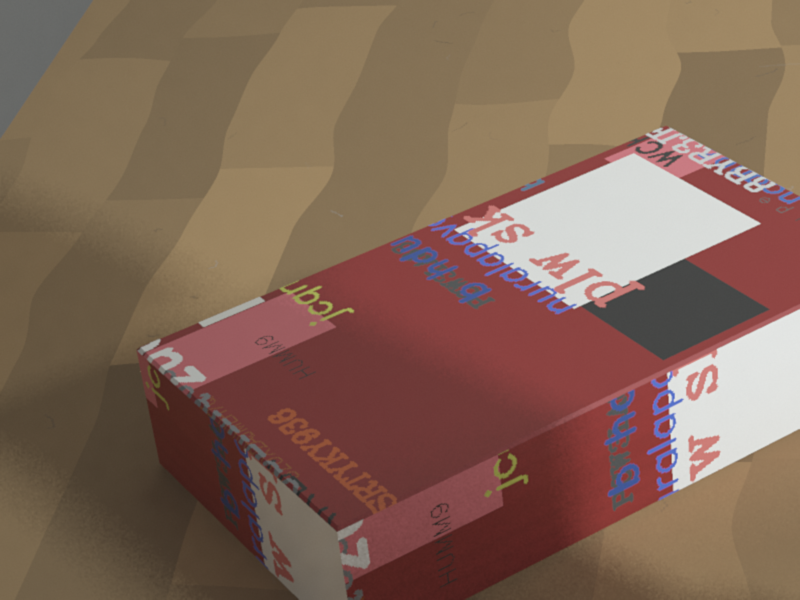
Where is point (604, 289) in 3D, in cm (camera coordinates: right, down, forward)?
(4.9, -0.3, 52.4)

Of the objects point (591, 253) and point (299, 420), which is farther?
point (591, 253)

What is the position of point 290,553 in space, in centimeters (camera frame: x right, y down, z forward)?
(-2.4, 5.6, 48.5)

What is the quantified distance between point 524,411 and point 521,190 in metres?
0.100

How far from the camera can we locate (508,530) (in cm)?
48.4

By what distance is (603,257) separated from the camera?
53.6cm

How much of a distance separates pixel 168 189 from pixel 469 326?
178 mm

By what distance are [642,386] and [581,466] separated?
0.074ft

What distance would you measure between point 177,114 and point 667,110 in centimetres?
15.8

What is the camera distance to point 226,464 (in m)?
0.500

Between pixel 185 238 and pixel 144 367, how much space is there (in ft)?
0.392

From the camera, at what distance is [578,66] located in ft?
2.321

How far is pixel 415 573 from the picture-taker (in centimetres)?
47.4

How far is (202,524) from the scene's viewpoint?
1.708ft

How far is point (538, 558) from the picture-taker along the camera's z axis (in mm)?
494

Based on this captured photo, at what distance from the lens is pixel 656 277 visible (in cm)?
52.6

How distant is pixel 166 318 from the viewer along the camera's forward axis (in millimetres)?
602

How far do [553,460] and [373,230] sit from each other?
163mm

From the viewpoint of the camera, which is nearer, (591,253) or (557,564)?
(557,564)

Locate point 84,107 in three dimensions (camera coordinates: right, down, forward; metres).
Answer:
(-0.104, -0.063, 0.721)
